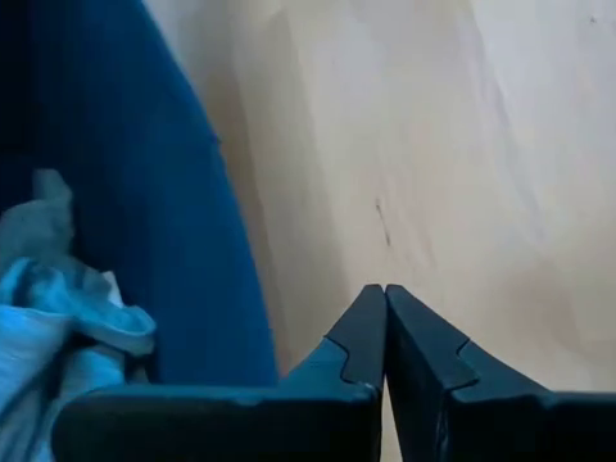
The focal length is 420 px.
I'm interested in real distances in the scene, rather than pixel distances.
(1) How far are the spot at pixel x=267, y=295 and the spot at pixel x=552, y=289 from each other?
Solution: 0.139 metres
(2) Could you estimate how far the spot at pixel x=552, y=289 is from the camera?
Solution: 0.145 metres
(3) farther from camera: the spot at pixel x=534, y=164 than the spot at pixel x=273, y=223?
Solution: no
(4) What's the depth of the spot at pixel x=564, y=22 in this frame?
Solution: 0.147 metres
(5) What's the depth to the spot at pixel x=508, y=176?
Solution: 0.156 metres
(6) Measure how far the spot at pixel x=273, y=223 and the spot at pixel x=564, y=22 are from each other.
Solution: 0.156 metres
